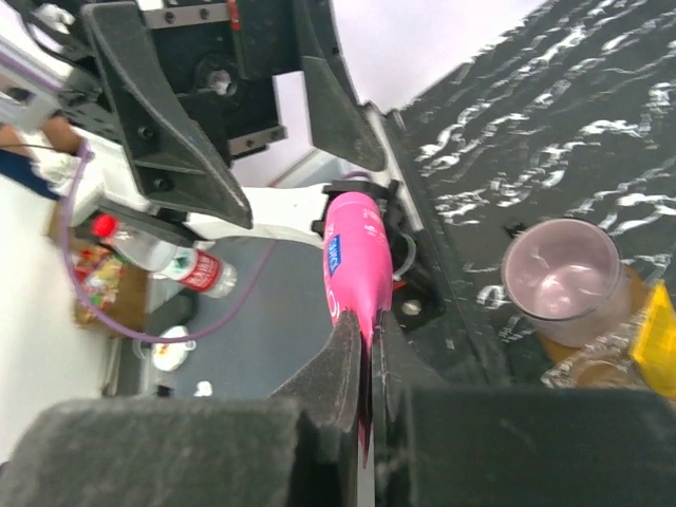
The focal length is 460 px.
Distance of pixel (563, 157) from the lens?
50.7 centimetres.

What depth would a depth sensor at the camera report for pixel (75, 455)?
3.2 centimetres.

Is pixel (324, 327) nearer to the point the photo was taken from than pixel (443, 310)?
No.

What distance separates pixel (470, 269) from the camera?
52.2 centimetres.

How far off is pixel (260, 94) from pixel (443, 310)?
32.8 centimetres.

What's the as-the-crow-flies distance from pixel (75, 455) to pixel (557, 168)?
55.6 centimetres.

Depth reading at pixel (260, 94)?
30.4 centimetres.

